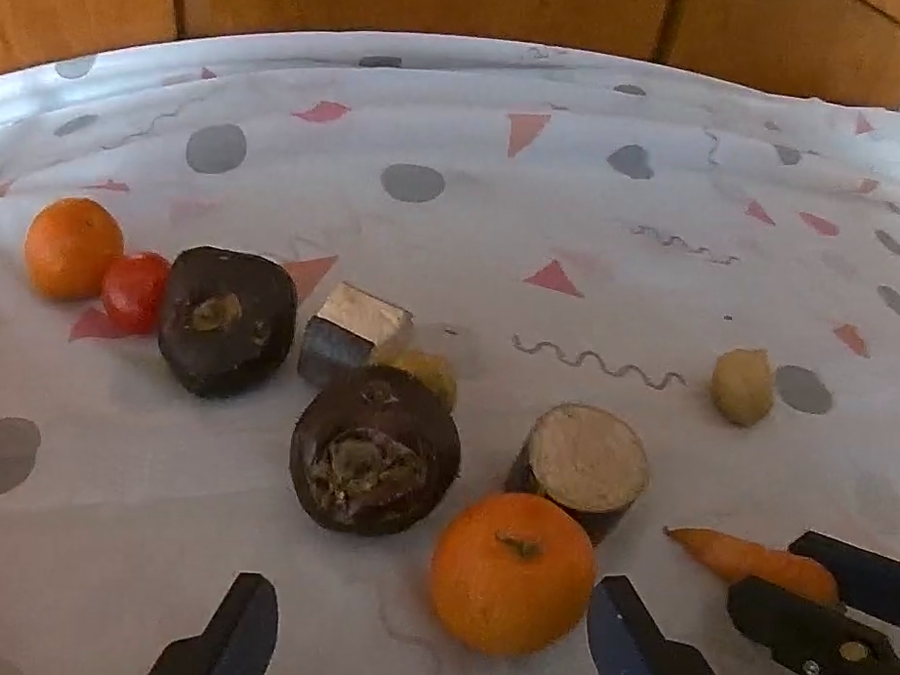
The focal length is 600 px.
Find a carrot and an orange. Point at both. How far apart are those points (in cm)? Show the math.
Carrot: at (730, 556), depth ≈ 15.8 cm
Orange: at (513, 561), depth ≈ 12.6 cm
Difference in the image plane ≈ 7.1 cm
Depth difference = 15.8 − 12.6 = 3.2 cm
Distance = √(difference in the image plane² + depth difference²) = √(7.1² + 3.2²) = 7.8 cm
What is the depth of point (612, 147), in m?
0.31
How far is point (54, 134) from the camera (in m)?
0.29
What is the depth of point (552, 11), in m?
0.38
